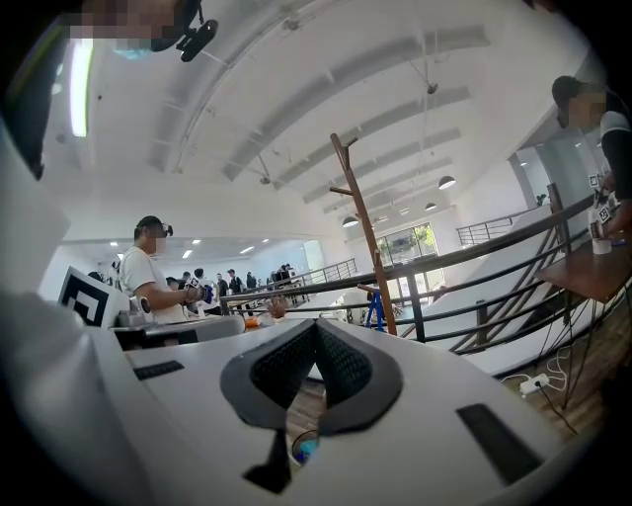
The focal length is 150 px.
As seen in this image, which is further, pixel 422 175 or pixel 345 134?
pixel 422 175

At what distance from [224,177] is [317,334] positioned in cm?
378.0

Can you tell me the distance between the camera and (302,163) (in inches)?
134.33

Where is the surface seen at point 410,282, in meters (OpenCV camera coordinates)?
(0.639, 0.220, 0.898)

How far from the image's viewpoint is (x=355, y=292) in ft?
21.029

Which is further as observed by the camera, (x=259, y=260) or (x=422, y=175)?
(x=259, y=260)

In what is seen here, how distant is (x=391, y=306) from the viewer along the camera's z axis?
0.489m

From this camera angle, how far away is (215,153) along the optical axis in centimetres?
216.6

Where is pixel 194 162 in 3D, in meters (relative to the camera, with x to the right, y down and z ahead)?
(-2.249, -1.617, 2.110)

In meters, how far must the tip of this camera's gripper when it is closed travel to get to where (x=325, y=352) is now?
0.028

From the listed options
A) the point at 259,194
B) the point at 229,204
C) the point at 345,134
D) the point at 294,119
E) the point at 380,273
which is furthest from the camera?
the point at 259,194

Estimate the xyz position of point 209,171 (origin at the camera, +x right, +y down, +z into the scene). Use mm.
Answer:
(-2158, -1602, 2512)

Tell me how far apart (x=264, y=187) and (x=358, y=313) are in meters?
5.683

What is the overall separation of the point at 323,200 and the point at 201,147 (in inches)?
154.38

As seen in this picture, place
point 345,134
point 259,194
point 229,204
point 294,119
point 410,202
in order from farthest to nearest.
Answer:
point 410,202 → point 259,194 → point 229,204 → point 345,134 → point 294,119

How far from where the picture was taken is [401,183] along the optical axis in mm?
4455

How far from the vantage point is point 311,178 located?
4.026m

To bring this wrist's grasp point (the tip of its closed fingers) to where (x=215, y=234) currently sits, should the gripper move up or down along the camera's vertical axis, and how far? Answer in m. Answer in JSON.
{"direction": "up", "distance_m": 0.379}

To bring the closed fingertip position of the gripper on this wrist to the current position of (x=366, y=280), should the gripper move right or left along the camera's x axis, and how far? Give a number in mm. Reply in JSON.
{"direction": "right", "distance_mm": 399}

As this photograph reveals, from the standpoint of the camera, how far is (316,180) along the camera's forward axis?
418.9cm

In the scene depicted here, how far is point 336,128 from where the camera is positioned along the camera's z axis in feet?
8.248

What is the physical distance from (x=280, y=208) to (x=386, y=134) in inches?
133.22

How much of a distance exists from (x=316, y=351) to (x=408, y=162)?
16.975 ft

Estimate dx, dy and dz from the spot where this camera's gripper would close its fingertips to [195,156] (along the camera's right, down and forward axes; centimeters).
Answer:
(-214.5, -172.0, 190.2)

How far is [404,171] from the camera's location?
406.1cm

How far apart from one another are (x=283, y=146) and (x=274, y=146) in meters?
0.204

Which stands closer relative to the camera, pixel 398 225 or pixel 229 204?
pixel 229 204
